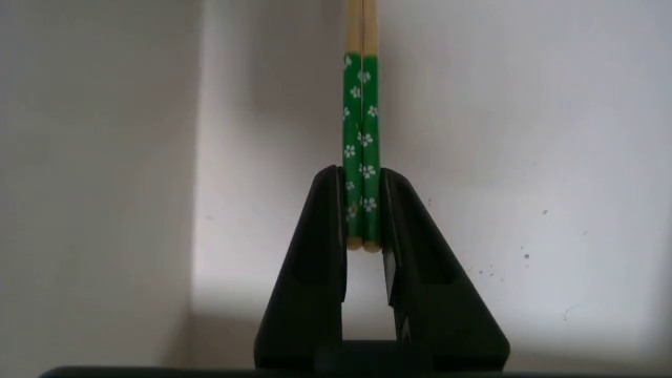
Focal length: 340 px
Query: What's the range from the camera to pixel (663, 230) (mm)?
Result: 206
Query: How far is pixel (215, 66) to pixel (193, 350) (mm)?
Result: 194
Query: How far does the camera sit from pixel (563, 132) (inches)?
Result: 7.9
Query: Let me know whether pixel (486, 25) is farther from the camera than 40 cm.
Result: No
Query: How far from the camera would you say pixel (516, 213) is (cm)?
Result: 21.2
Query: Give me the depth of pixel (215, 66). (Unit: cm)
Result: 20.3
